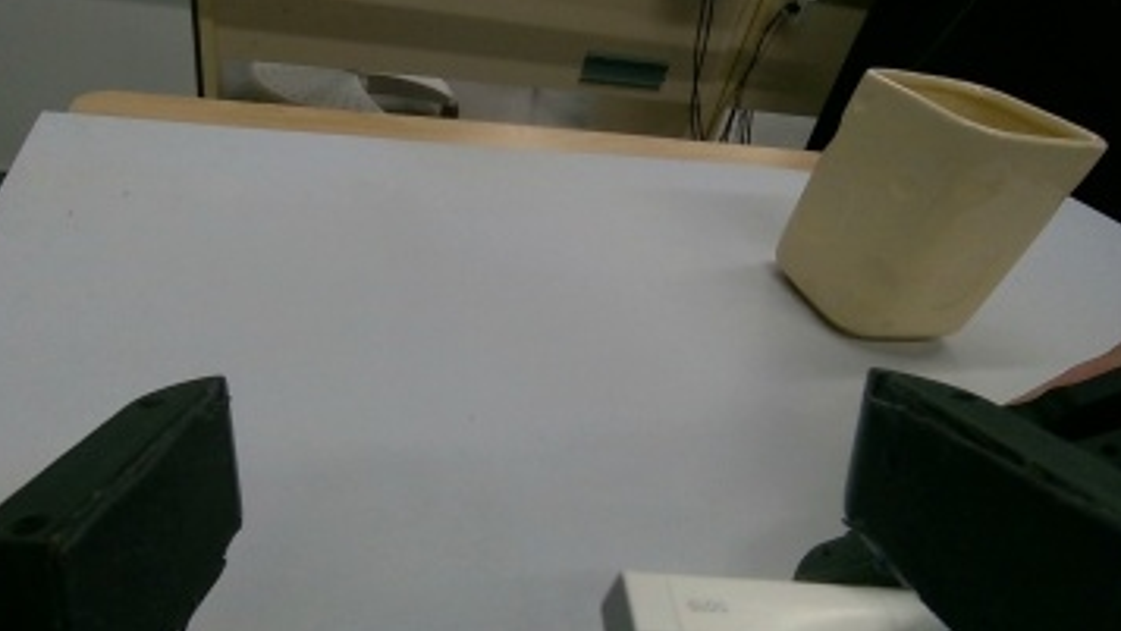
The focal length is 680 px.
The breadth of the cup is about ten centimetres.
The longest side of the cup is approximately fourteen centimetres.
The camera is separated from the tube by seventeen centimetres.
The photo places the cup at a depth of twenty-nine centimetres.
